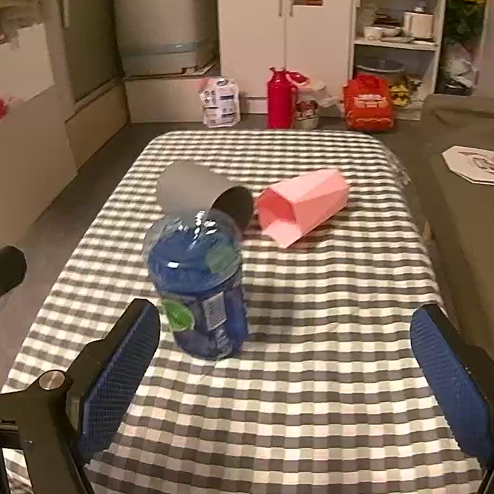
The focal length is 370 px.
Q: Facing the same way as the lens, would the washing machine located at [161, 5] be off to your right or left?
A: Left.
Q: If two balls were rolled at equal speed straight from the camera, one to the red flask located at [279, 98] and one to the pink faceted cup located at [303, 205], which object would be hit later, the red flask located at [279, 98] or the pink faceted cup located at [303, 205]?
A: The red flask.
